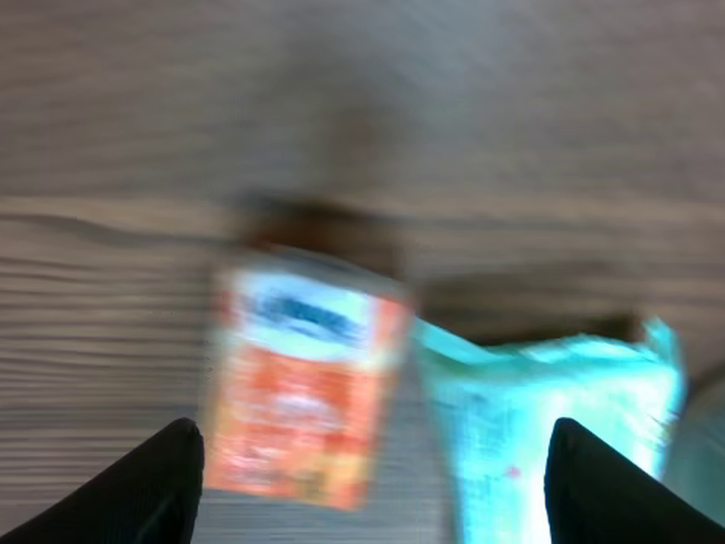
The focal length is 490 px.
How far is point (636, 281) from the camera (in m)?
0.16
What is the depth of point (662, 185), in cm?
15.4
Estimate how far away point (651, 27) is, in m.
0.14
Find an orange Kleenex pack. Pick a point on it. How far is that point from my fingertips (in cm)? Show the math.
Where the fingertips would meet: pixel (363, 447), depth: about 9.5 cm
Orange Kleenex pack: pixel (317, 316), depth: about 13.6 cm
Forward = object depth - fingertip depth = 13.6 - 9.5 = 4.1 cm
Right of the fingertips: about -1.3 cm
Down from the fingertips: about -2.2 cm
Straight-line distance = sqrt(forward^2 + right^2 + down^2) = sqrt(4.1^2 + (-1.3)^2 + (-2.2)^2) = 4.8 cm
